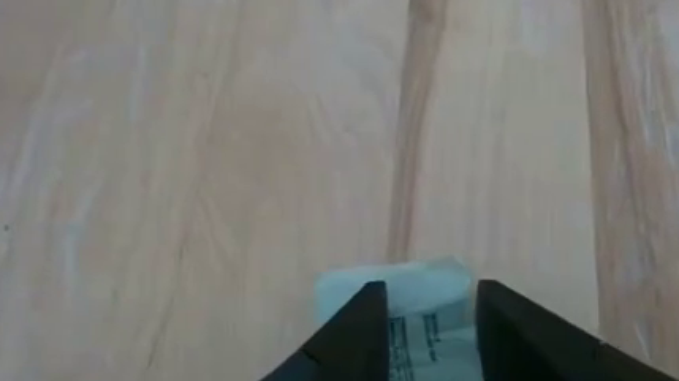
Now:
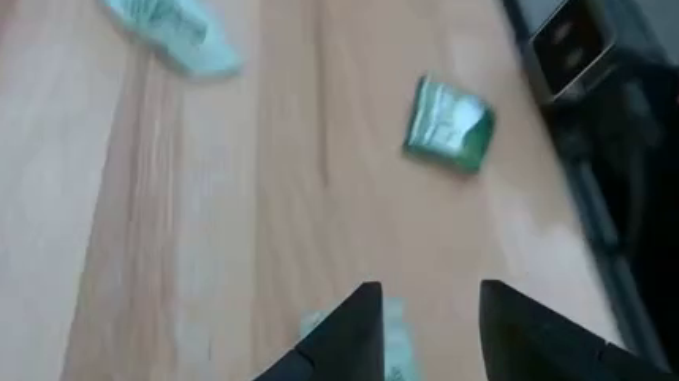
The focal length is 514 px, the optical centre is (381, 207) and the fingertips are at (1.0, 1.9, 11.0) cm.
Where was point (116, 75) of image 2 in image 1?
[573, 0]
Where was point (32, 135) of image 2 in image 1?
[502, 83]
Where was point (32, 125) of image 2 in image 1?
[500, 72]
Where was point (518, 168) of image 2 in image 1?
out of view
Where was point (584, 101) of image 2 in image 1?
out of view
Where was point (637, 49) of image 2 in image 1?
out of view
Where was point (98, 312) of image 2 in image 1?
[625, 310]
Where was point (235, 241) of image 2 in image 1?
out of view
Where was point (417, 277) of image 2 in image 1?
out of view
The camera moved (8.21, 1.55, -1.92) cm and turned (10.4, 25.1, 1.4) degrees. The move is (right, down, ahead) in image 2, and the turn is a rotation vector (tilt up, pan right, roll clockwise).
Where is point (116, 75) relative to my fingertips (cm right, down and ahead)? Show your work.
Same point in image 1: (573, 0)
Lens distortion: small
Without the rotation = (573, 0) rotated by (-10.4, -25.1, -1.4) degrees = (332, 110)
Parallax in x = 332 - 116 = 216 px
Pixels from centre = 332 - 381 = -49 px
Depth = (focal length * move right - pixels from centre * move ahead) / parallax = (514 * 8.21 - (-49) * (-1.92)) / 216 = (4219.94 - 94.08) / 216 = 4125.86 / 216 = 19.1 cm
Right of the camera = (x - centre x) * depth / focal length = (116 - 381) * 19.1 / 514 = -9.8 cm
Down from the camera = (y - centre y) * depth / focal length = (75 - 207) * 19.1 / 514 = -4.9 cm
From the fingertips = (right, down, depth) - fingertips = (-9.8, -4.9, 19.1) - (1.0, 1.9, 11.0) = (-10.8, -6.8, 8.1) cm
If I closed now, would that point be between the fingertips? no
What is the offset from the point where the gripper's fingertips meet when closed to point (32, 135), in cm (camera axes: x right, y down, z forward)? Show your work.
Same point in image 1: (502, 83)
Lens distortion: small
Without the rotation = (502, 83) rotated by (-10.4, -25.1, -1.4) degrees = (270, 180)
Parallax in x = 270 - 32 = 238 px
Pixels from centre = 270 - 381 = -111 px
Depth = (focal length * move right - pixels from centre * move ahead) / parallax = (514 * 8.21 - (-111) * (-1.92)) / 238 = (4219.94 - 213.12) / 238 = 4006.82 / 238 = 16.8 cm
Right of the camera = (x - centre x) * depth / focal length = (32 - 381) * 16.8 / 514 = -11.4 cm
Down from the camera = (y - centre y) * depth / focal length = (135 - 207) * 16.8 / 514 = -2.4 cm
From the fingertips = (right, down, depth) - fingertips = (-11.4, -2.4, 16.8) - (1.0, 1.9, 11.0) = (-12.4, -4.3, 5.8) cm
If I closed now, would that point be between the fingertips? no
